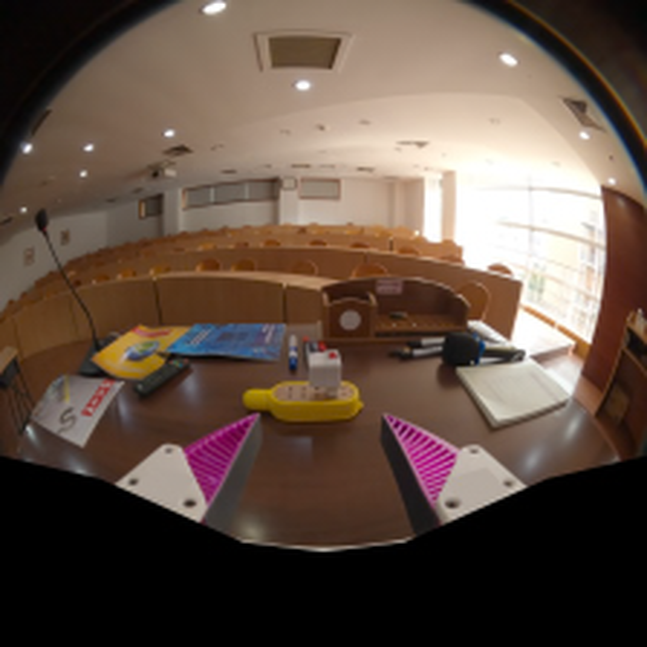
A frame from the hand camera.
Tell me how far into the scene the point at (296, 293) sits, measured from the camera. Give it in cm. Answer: From the viewpoint of this photo, the point at (296, 293) is 192.0 cm away.
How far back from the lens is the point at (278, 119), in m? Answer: The point at (278, 119) lies at roughly 2.062 m from the camera.
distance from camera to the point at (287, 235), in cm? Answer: In this image, the depth of the point at (287, 235) is roughly 424.1 cm.
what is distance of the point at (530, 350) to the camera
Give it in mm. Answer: The depth of the point at (530, 350) is 2241 mm.
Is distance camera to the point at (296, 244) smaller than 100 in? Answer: nope
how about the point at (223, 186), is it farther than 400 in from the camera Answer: nope
